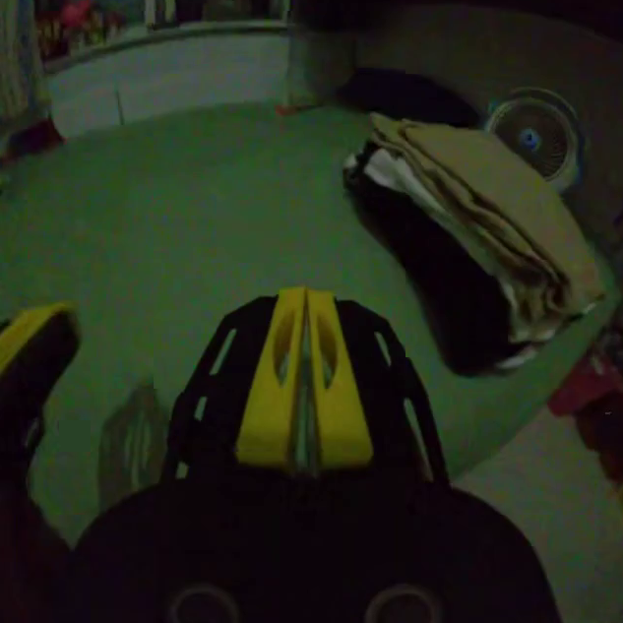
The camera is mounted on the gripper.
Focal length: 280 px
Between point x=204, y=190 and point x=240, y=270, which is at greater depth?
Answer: point x=204, y=190
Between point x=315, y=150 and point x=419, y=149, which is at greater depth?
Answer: point x=315, y=150
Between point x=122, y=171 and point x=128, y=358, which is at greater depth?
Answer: point x=122, y=171
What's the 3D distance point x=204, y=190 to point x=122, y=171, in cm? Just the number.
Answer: 36
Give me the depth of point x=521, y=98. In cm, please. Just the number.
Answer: 55
